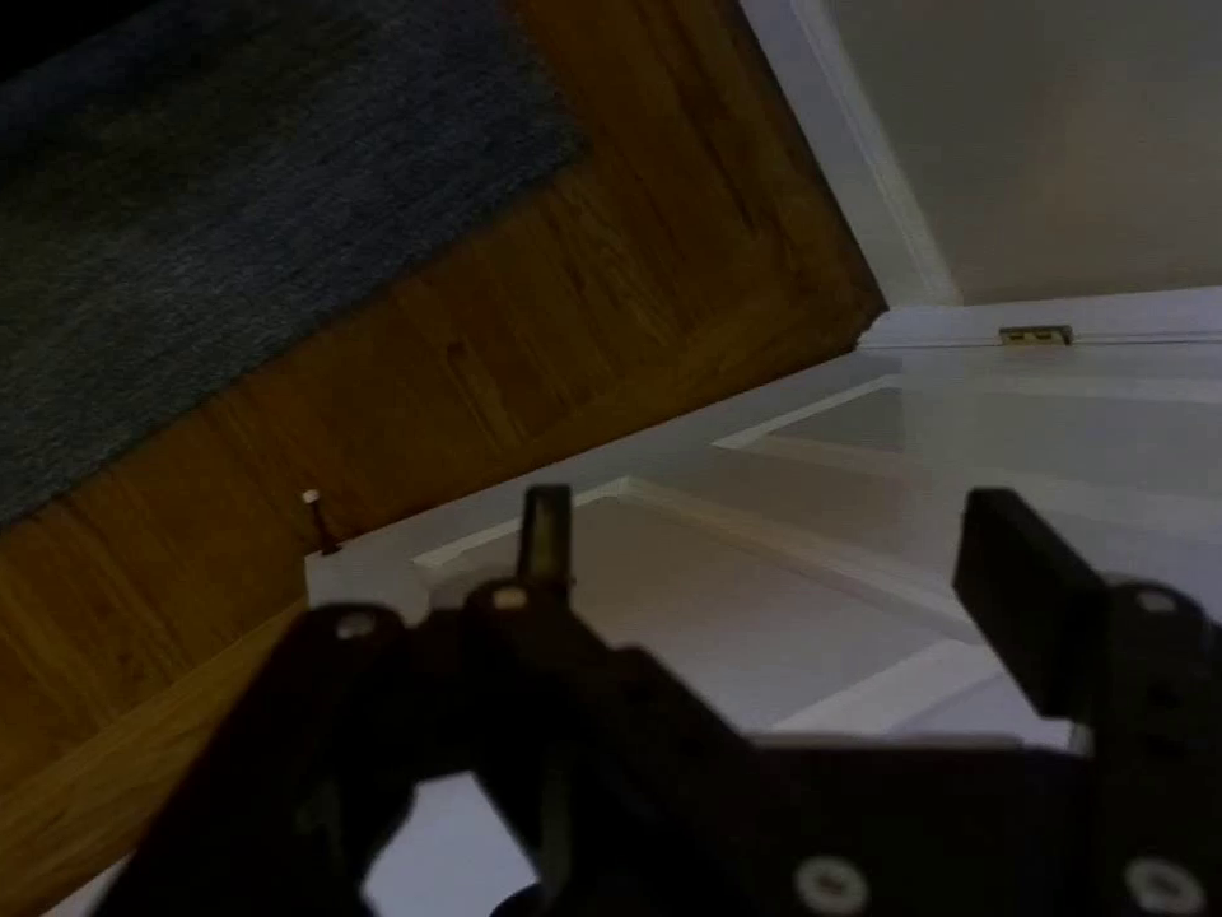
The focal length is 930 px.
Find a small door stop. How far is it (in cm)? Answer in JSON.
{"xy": [317, 521], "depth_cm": 114.6}
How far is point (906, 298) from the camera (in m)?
1.369
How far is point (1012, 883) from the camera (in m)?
0.079
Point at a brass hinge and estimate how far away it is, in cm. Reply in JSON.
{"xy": [1036, 334], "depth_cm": 106.5}
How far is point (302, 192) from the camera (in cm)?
109.6
